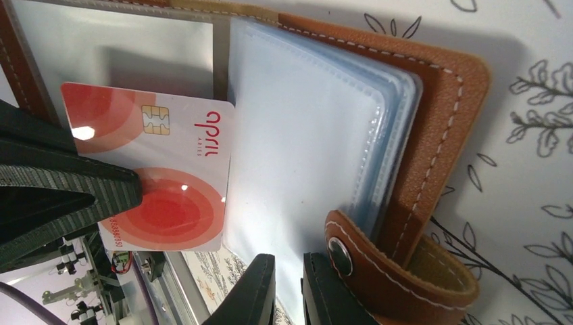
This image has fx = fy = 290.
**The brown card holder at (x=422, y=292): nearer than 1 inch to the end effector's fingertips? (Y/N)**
N

